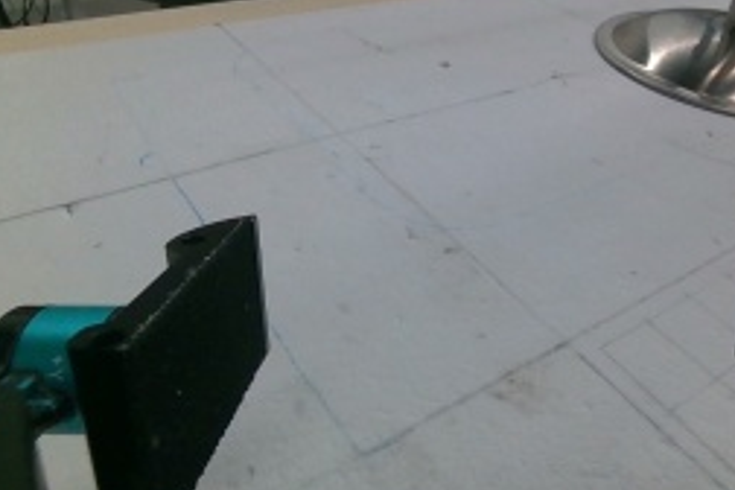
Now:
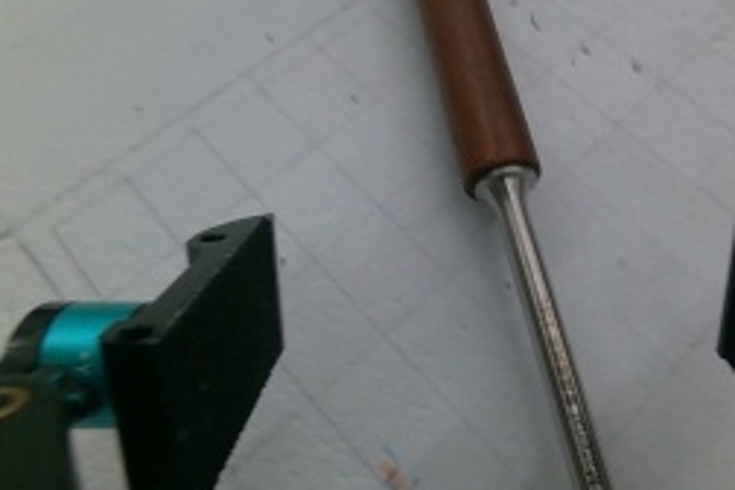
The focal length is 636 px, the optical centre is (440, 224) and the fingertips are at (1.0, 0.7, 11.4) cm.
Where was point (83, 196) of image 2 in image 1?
[616, 327]
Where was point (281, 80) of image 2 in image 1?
out of view
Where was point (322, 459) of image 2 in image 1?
out of view
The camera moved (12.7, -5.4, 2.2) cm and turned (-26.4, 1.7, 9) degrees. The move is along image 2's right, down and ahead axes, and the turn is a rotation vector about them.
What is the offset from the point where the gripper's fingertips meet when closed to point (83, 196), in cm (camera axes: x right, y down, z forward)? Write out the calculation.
In image 1: (616, 327)
Lens distortion: small
Corrected for the turn = (616, 327) rotated by (26.4, -1.7, -9) degrees = (593, -1)
Disparity in x = 593 - 83 = 510 px
Pixels from centre = 593 - 440 = 153 px
Depth = (focal length × move right - pixels from centre × move ahead) / disparity = (636 × 12.7 - 153 × 2.2) / 510 = (8077.2 - 336.6) / 510 = 7740.6 / 510 = 15.2 cm
Right of the camera = (x - centre x) × depth / focal length = (83 - 440) × 15.2 / 636 = -8.5 cm
Down from the camera = (y - centre y) × depth / focal length = (196 - 224) × 15.2 / 636 = -0.7 cm
From the fingertips = (right, down, depth) - fingertips = (-8.5, -0.7, 15.2) - (1.0, 0.7, 11.4) = (-9.5, -1.4, 3.8) cm
If I closed now, would that point be between the fingertips? no
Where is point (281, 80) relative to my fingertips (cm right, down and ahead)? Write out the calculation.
In image 1: out of view, so can't triangulate
Estimated depth ≈ 16.7 cm
Right of the camera = (x - centre x) × depth / focal length = (281 - 440) × 16.7 / 636 = -4.2 cm
Down from the camera = (y - centre y) × depth / focal length = (80 - 224) × 16.7 / 636 = -3.8 cm
From the fingertips = (right, down, depth) - fingertips = (-4.2, -3.8, 16.7) - (1.0, 0.7, 11.4) = (-5.2, -4.5, 5.3) cm
If I closed now, would that point be between the fingertips? no
